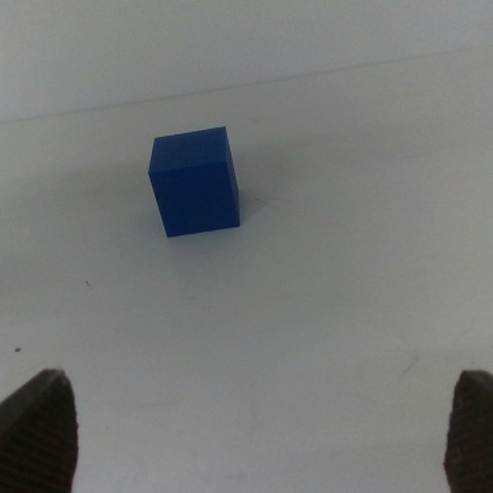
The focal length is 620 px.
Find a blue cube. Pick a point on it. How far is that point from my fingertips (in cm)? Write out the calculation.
Where the fingertips would meet: pixel (266, 410), depth ≈ 11.9 cm
Blue cube: pixel (193, 180), depth ≈ 39.7 cm
Forward = object depth − fingertip depth = 39.7 − 11.9 = 27.8 cm
Right of the fingertips ≈ -3.1 cm
Down from the fingertips ≈ -7.3 cm
Distance = √(forward² + right² + down²) = √(27.8² + (-3.1)² + (-7.3)²) = 28.9 cm
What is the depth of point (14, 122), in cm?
65.7
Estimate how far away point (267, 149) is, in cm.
50.7
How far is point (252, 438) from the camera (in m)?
0.277
